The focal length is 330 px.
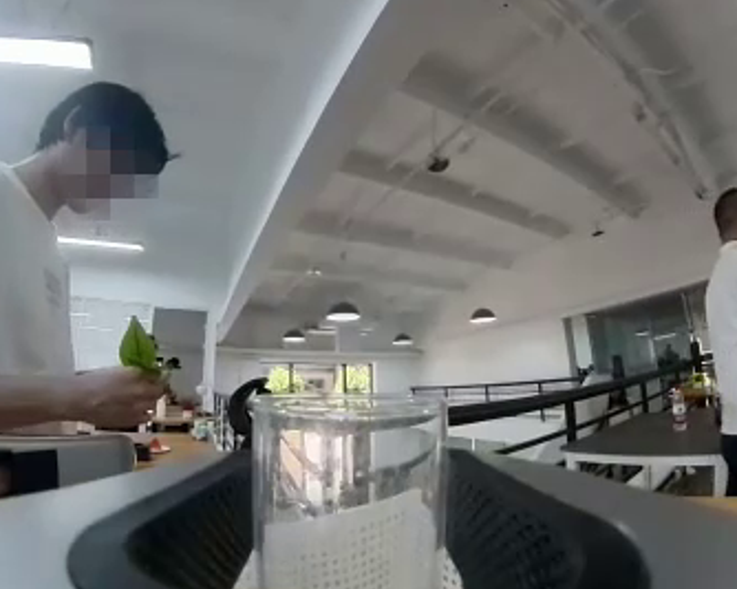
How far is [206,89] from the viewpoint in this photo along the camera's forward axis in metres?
2.55

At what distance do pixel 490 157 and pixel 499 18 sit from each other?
1921 millimetres

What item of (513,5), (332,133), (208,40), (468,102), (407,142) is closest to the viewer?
(332,133)

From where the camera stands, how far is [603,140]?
3.28 metres

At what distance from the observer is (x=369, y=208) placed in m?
4.81

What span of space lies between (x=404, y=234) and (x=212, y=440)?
4.45m

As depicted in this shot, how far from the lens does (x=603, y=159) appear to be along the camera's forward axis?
362.9 centimetres

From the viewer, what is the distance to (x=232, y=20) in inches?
77.08

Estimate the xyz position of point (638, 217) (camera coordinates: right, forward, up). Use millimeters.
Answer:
(4627, 4804, 1299)

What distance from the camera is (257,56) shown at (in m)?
2.30

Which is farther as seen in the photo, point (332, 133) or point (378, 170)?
point (378, 170)

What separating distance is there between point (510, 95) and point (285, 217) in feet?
8.16

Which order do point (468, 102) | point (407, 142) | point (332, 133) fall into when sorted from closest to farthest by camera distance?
1. point (332, 133)
2. point (468, 102)
3. point (407, 142)

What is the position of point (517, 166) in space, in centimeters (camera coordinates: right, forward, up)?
(193.4, 399.3, 164.5)

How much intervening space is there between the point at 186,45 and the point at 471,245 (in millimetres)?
5326

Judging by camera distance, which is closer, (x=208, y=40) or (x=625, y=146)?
(x=208, y=40)

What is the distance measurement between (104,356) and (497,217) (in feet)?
20.83

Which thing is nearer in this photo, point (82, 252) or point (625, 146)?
point (625, 146)

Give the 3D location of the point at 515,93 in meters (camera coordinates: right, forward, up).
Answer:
(1.409, 2.768, 1.896)

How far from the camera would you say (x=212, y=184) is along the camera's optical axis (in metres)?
3.96

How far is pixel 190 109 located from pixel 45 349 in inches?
128.20

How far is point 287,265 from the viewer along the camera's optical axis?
6.07m

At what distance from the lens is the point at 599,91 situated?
260.0 cm
